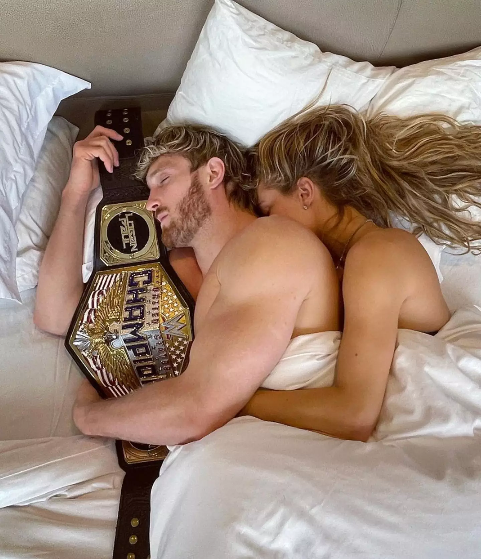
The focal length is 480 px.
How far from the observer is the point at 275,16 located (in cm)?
113

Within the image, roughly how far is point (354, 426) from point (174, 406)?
33 cm

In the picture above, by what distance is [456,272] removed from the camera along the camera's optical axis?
1256mm

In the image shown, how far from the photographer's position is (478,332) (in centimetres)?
99

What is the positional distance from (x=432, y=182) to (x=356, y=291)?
1.44 feet

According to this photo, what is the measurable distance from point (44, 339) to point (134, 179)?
45 centimetres

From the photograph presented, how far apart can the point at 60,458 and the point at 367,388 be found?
605mm

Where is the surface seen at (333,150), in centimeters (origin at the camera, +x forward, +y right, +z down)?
(115, 22, -31)

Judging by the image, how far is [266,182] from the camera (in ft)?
4.00

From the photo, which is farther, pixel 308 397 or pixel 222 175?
pixel 222 175

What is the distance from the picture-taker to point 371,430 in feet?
2.86

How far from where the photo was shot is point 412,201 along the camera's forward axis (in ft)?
3.80

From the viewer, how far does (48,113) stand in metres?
1.18

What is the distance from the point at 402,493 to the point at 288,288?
39cm

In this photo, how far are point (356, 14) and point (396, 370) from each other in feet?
2.73

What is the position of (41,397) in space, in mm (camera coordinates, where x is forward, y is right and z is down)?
(1088, -448, 265)

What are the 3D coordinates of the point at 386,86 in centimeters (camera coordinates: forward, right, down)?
(118, 36, -47)

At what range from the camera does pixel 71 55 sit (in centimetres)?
117

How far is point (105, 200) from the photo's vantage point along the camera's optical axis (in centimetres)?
121

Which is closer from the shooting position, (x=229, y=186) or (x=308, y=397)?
(x=308, y=397)
